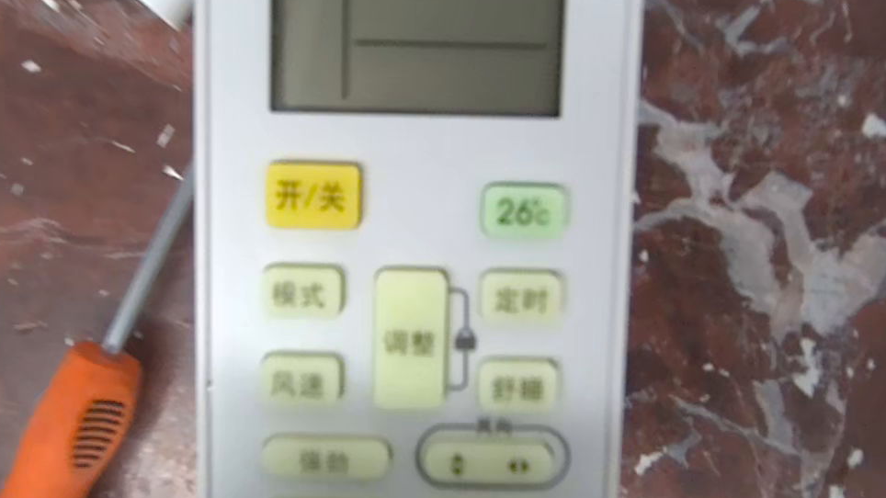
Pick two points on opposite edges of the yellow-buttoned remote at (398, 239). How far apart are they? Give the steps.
Actual size ≈ 5.3 cm
Opposite edges: (198, 236), (629, 243)
Size in the image = √((629 − 198)² + (243 − 236)²) = 431 px
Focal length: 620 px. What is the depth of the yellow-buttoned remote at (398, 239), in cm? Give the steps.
Distance from the camera = focal length × actual size ÷ size in the image = 620 × 5.3 ÷ 431 = 7.6 cm
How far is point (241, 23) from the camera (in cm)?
7.4
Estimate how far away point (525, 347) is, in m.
0.076
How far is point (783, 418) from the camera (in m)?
0.152
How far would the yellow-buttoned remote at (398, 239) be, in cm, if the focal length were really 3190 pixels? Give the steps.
Distance from the camera = focal length × actual size ÷ size in the image = 3190 × 5.3 ÷ 431 = 39.2 cm
